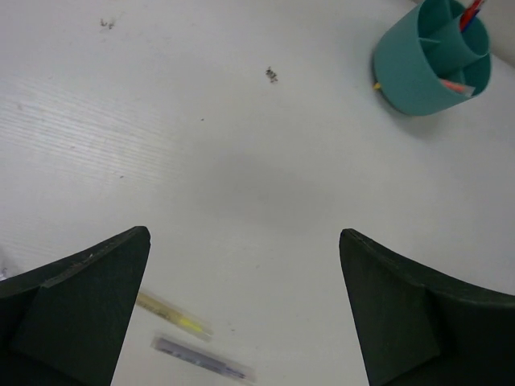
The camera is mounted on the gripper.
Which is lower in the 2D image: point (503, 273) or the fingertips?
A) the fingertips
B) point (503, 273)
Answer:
B
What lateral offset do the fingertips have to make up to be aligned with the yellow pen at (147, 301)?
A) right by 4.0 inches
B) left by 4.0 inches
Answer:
B
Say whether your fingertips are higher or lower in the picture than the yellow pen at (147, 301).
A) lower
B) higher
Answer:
B
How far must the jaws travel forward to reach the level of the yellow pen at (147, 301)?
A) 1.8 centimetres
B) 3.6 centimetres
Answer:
B
